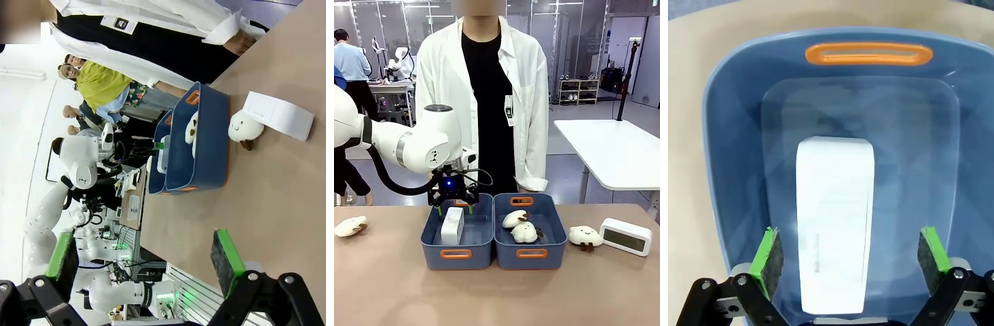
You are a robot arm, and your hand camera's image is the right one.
What's farther from the viewpoint: the white block at <835, 224> or the surface at <919, 186>?

surface at <919, 186>

What's farther from the viewpoint: the surface at <817, 264> or the basket floor at <908, 136>?

basket floor at <908, 136>

Estimate, in the real 3D scene, the distance from the white block at <835, 224> to the basket floor at <908, 136>. (in cm)

11.9

How far into the scene is the surface at <782, 184>, counting from the camera (cm)?

23.3

